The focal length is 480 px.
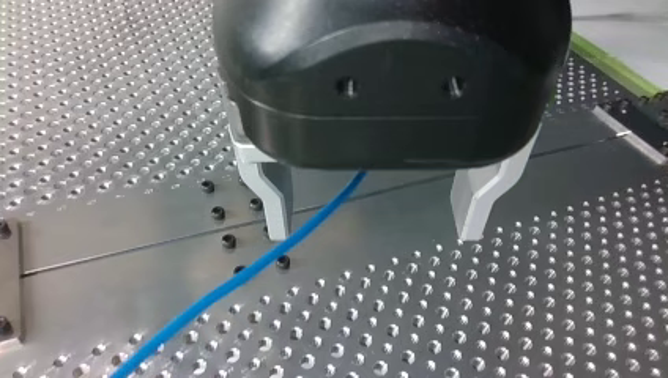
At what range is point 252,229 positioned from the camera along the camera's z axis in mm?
358

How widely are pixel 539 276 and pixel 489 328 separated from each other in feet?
0.227

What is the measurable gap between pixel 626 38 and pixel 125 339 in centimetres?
77.7

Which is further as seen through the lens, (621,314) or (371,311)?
(621,314)

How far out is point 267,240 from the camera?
35.2cm

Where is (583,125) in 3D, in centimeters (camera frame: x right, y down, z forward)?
(26.6, -8.6, 52.4)

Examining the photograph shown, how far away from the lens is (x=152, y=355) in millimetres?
279

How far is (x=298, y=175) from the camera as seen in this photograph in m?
0.407

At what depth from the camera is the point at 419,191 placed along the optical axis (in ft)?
1.354

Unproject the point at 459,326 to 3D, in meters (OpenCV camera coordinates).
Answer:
(0.080, 0.082, 0.321)

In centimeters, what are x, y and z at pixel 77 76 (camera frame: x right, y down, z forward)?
(-25.5, -12.5, 46.9)

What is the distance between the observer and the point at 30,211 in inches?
13.51

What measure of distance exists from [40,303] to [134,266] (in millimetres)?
57

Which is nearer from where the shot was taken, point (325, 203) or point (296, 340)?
point (296, 340)

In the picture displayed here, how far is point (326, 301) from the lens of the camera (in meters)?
0.322

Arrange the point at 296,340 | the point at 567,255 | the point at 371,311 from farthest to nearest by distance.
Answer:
the point at 567,255
the point at 371,311
the point at 296,340

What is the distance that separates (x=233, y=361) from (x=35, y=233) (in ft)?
0.559

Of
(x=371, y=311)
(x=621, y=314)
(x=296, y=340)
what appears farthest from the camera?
(x=621, y=314)

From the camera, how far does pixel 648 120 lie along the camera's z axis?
54.3 cm

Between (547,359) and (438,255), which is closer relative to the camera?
(547,359)

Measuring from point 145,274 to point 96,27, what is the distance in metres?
0.359

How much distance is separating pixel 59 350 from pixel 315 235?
0.582ft

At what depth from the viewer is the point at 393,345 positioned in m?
0.304
